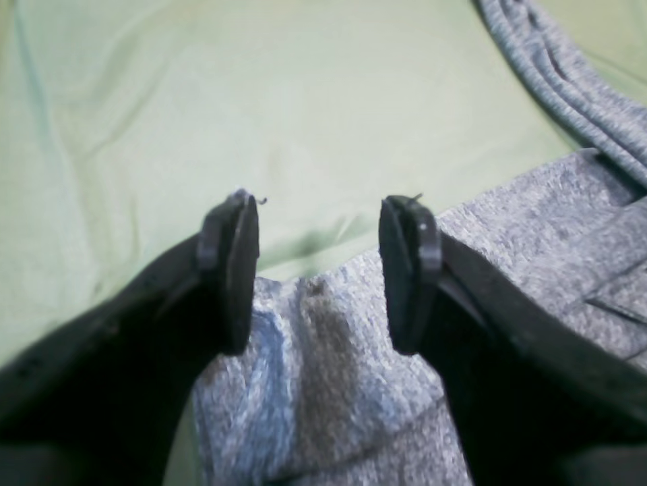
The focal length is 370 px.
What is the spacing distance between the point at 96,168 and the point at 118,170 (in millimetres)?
13

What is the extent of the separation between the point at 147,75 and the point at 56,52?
0.063 metres

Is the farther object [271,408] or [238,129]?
[238,129]

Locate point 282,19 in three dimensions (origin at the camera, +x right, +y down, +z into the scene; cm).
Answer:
(-3.0, -16.3, 26.9)

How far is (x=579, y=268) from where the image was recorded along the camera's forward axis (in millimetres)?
217

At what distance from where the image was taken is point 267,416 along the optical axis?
14.9 cm

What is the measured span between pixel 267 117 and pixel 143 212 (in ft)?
0.320

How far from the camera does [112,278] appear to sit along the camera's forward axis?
19.6 cm

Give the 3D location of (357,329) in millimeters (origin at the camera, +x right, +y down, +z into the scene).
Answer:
(17, 43, 182)

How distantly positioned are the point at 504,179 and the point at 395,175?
7.3cm

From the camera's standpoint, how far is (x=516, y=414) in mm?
63

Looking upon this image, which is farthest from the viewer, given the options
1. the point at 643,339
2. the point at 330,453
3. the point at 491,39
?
the point at 491,39

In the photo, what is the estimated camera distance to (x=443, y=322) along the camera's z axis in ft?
0.254

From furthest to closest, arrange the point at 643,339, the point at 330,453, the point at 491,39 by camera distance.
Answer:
the point at 491,39 > the point at 643,339 > the point at 330,453

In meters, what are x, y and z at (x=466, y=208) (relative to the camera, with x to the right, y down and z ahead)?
(0.090, -0.022, 0.231)

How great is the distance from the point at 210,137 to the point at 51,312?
5.13 inches

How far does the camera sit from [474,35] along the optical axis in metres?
0.281

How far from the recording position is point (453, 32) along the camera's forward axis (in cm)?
28.1

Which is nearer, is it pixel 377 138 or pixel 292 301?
pixel 292 301

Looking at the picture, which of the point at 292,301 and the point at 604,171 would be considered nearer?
the point at 292,301

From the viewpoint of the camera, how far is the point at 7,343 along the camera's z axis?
18.1 centimetres

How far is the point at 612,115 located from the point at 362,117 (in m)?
0.180

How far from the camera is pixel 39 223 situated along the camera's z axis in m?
0.203
